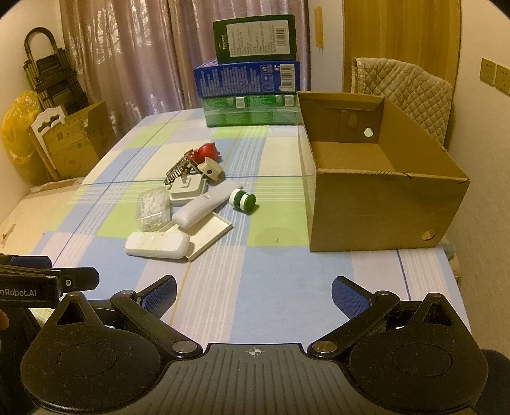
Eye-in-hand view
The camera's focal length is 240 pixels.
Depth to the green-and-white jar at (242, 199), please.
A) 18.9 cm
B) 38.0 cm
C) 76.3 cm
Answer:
B) 38.0 cm
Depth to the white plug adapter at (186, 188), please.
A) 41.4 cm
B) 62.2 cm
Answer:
A) 41.4 cm
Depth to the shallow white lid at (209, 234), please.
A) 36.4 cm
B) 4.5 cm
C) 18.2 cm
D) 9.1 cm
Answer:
A) 36.4 cm
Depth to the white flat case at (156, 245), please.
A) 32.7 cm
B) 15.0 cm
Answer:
A) 32.7 cm
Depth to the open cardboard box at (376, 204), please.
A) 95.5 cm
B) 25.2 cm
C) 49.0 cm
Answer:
B) 25.2 cm
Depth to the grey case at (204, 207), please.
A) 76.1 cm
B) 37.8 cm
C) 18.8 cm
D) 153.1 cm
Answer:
B) 37.8 cm
